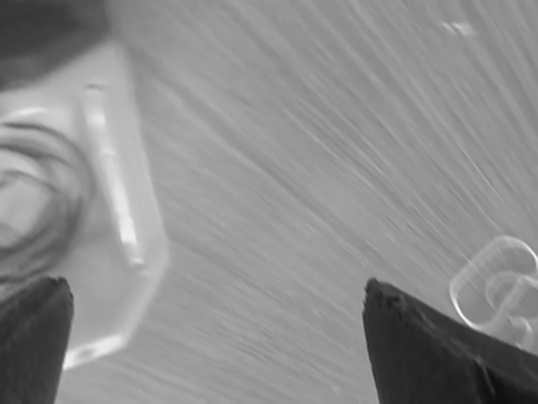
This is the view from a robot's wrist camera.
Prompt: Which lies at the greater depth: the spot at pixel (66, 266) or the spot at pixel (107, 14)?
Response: The spot at pixel (66, 266).

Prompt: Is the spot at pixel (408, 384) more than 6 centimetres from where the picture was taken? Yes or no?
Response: Yes

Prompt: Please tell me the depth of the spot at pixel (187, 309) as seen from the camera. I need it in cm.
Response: I'd say 34.5 centimetres.

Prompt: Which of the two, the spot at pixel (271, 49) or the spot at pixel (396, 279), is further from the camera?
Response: The spot at pixel (396, 279) sits farther back.

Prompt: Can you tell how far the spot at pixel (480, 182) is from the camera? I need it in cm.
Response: Around 43.0 centimetres.

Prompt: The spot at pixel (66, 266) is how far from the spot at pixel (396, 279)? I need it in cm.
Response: Around 26.1 centimetres.

